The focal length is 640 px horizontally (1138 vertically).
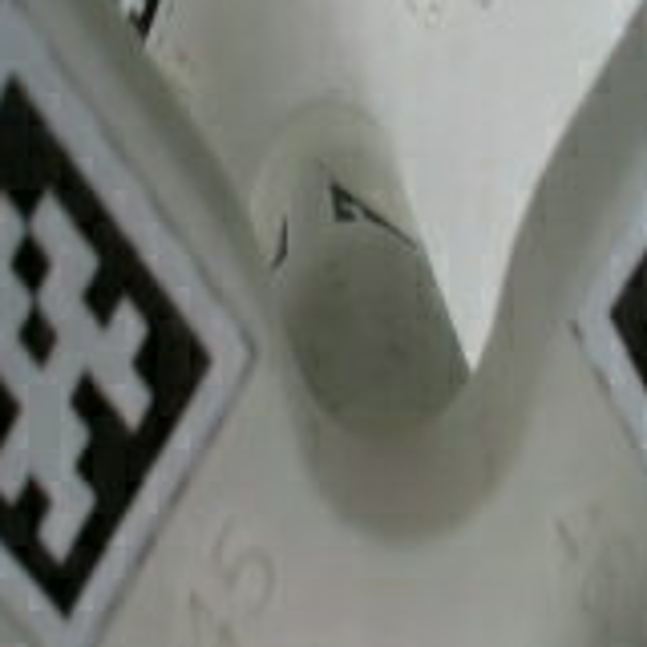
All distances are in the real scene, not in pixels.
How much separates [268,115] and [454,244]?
0.054m

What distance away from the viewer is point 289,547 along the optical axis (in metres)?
0.063

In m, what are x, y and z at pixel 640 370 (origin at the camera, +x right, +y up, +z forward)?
(0.030, -0.002, 0.059)

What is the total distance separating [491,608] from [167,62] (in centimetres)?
12.1

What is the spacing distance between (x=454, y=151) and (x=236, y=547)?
119 mm

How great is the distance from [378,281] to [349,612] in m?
0.042

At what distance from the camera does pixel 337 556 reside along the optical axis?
6.4 cm

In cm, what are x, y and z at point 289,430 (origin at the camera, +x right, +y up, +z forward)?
(-0.3, -0.6, 6.1)

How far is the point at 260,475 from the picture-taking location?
62mm

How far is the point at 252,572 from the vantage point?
0.064 m

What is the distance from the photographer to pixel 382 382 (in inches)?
3.32

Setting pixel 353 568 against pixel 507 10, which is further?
pixel 507 10

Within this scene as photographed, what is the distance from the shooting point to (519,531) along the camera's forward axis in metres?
0.063

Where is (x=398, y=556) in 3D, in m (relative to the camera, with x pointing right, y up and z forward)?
(0.007, -0.013, 0.064)

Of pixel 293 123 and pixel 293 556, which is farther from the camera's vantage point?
pixel 293 123

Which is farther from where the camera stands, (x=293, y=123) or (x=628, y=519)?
(x=293, y=123)

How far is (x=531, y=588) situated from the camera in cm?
6.5

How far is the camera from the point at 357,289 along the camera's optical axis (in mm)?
100

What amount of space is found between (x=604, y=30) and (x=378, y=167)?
6.4 cm

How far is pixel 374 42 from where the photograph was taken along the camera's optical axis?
0.160 m

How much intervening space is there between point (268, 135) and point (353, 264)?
0.066m
